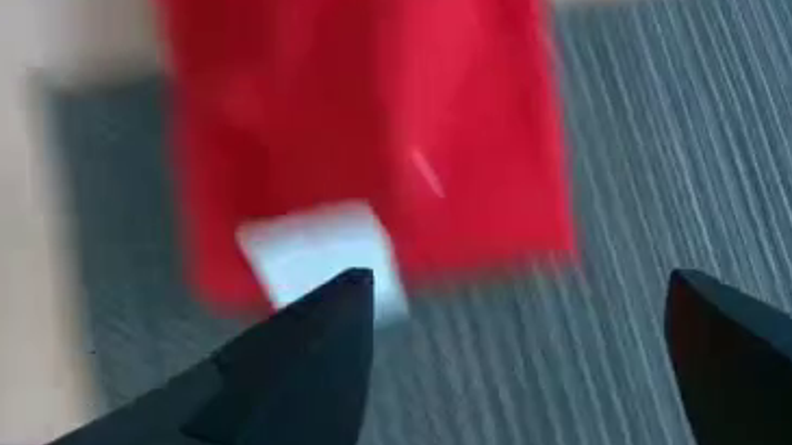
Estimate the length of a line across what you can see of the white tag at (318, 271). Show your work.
True size: about 3.9 cm
Edge pixels: (263, 284), (392, 255)
Apparent size = sqrt((392 - 263)^2 + (284 - 255)^2) = 132 px
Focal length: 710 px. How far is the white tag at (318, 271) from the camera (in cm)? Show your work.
Distance = focal length * true size / apparent size = 710 * 3.9 / 132 = 21.0 cm
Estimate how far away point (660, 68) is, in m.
0.279
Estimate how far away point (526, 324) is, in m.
0.239
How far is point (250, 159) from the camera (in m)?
0.212
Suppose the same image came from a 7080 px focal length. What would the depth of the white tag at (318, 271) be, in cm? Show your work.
Distance = focal length * true size / apparent size = 7080 * 3.9 / 132 = 209.2 cm
